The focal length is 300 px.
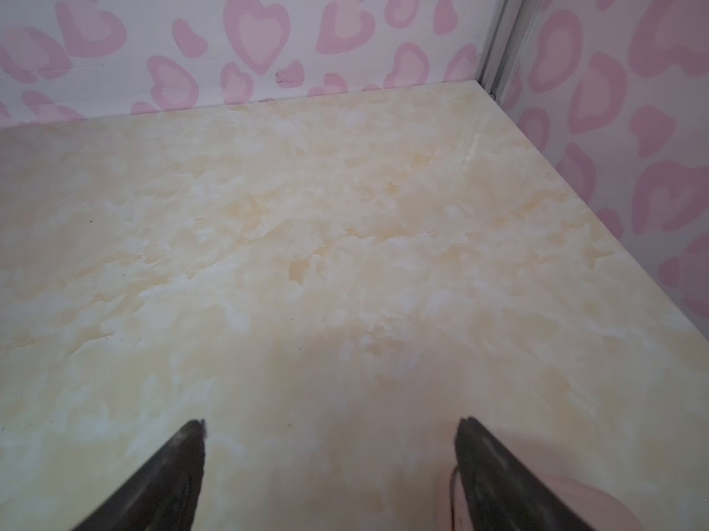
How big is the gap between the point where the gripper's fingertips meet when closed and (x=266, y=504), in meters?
0.076

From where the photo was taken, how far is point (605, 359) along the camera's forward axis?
0.187m

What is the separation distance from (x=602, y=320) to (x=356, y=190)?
7.54 inches

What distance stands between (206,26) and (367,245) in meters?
0.306

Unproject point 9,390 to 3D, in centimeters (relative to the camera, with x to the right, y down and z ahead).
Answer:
(-19.5, 6.6, 15.1)

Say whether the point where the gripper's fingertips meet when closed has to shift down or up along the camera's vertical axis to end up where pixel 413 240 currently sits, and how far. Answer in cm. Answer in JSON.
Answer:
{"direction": "up", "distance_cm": 6.9}

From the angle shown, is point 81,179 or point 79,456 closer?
point 79,456

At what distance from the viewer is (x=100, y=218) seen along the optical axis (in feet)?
0.748

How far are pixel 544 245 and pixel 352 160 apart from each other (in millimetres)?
172

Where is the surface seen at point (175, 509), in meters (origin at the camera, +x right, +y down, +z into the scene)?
(-0.047, 0.060, 0.073)

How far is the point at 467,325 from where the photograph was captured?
195 mm

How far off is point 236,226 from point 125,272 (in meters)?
0.084

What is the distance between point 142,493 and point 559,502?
0.089 m

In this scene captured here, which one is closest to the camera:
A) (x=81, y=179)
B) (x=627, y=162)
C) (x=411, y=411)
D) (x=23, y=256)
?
(x=411, y=411)

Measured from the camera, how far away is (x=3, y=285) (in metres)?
0.188

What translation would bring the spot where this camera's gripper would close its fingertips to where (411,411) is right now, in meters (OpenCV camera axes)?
(0.039, 0.023, 0.070)

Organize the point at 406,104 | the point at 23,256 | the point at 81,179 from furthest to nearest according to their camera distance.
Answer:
the point at 406,104 → the point at 81,179 → the point at 23,256

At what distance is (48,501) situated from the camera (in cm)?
12.6

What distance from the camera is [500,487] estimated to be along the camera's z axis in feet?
0.241

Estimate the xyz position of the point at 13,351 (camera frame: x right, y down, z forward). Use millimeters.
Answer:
(-208, 49, 163)

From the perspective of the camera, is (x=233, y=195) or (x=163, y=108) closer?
(x=233, y=195)

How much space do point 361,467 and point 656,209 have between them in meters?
0.307

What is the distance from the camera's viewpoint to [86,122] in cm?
31.5

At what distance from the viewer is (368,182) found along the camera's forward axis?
0.270 m

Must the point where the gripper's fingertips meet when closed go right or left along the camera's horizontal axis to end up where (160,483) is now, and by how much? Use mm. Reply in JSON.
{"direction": "left", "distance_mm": 37}

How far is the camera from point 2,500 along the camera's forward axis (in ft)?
0.409

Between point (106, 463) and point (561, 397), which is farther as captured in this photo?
point (561, 397)
